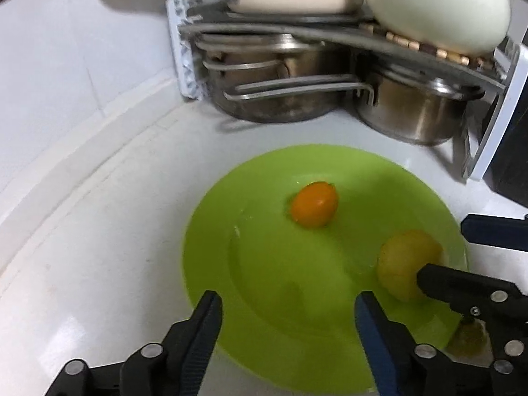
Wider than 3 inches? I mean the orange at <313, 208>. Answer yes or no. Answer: No
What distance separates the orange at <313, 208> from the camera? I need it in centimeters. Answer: Approx. 21.7 centimeters
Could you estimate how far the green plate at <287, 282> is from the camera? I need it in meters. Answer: Approx. 0.198 meters
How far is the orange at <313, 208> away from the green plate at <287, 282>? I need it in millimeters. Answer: Approx. 60 millimeters
